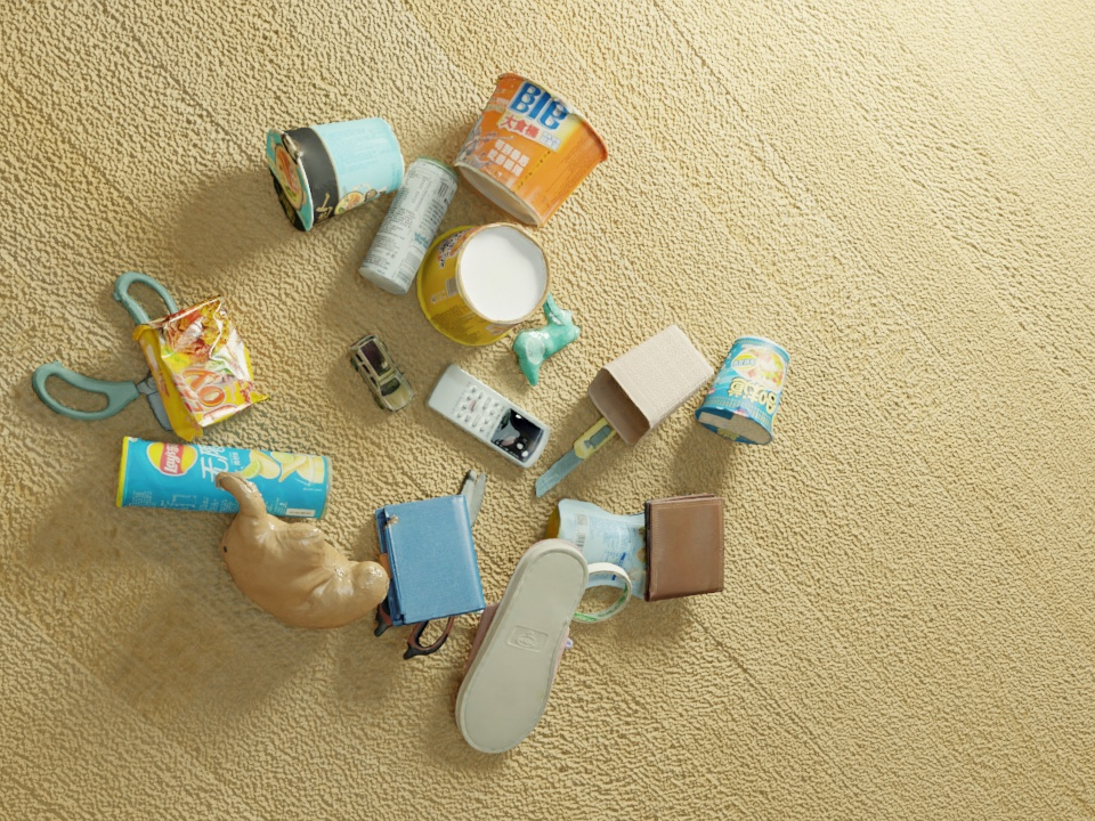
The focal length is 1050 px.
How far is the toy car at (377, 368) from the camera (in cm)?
115.6
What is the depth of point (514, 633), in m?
1.155
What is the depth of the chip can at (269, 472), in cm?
108.6
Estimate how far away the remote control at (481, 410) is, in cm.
120.2
